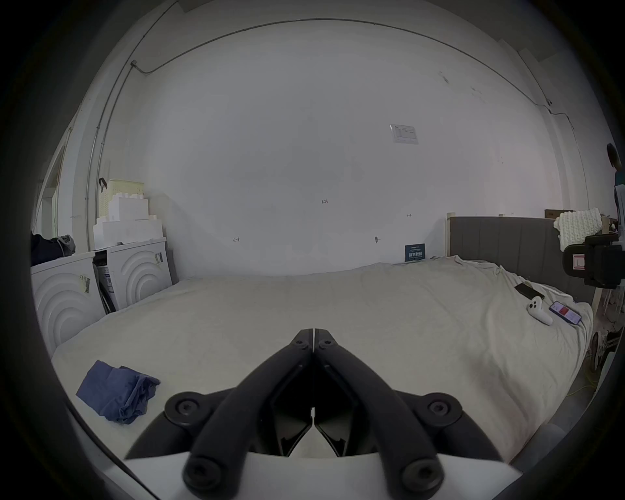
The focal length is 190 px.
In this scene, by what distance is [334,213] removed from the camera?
1.21 metres

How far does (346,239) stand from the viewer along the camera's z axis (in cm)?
122.7

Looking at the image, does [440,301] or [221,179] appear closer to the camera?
[440,301]

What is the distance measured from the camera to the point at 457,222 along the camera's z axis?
1.01 metres

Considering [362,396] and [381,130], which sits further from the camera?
[381,130]

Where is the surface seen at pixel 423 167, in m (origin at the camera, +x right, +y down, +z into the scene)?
(0.834, -0.626, 1.144)

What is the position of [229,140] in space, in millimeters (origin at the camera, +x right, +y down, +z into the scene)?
(-621, -817, 1126)

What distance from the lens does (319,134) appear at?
44.21 inches

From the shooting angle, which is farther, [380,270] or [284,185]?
[284,185]

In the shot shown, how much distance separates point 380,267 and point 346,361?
43.96 inches

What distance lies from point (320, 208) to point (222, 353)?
1012 mm

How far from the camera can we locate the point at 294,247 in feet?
4.06

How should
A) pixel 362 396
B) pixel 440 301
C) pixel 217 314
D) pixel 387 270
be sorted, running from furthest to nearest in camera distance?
1. pixel 387 270
2. pixel 217 314
3. pixel 440 301
4. pixel 362 396

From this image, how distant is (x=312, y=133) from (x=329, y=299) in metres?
1.09

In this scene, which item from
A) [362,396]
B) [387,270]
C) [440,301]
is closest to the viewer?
[362,396]

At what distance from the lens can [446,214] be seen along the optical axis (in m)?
1.19

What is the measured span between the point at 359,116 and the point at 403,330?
137.4 cm

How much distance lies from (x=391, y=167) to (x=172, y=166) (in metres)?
1.74

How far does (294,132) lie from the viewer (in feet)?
3.68

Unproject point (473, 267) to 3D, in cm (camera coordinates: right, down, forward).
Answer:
(87.0, 9.3, 75.5)

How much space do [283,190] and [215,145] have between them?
66.7 centimetres

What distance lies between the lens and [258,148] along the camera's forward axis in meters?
1.14

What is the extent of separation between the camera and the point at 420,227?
121.0 cm
